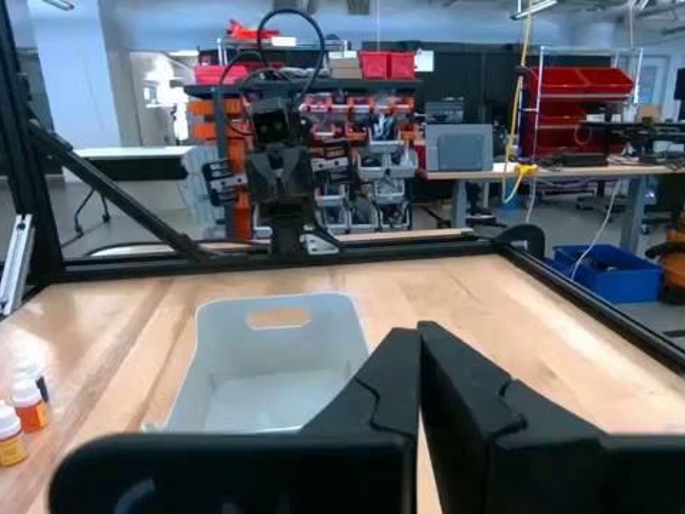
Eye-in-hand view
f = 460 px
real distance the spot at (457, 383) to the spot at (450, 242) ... 0.768 m
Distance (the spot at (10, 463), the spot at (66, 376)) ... 0.127 m
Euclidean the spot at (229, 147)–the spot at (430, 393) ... 2.576 m
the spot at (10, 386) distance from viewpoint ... 0.453 m
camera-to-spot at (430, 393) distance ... 0.086 m
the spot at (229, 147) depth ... 2.511 m
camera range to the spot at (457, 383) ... 0.073 m
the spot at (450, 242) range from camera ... 0.818 m
